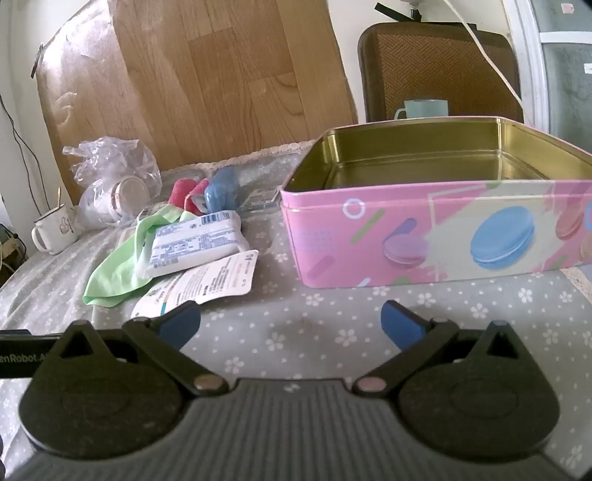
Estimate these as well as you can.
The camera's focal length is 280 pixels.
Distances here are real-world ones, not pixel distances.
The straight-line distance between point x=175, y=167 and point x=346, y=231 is 47.7 centimetres.
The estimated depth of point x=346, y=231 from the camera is 15.9 centimetres.
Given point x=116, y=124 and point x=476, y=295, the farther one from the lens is point x=116, y=124.
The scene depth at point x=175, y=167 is 52.2 centimetres.
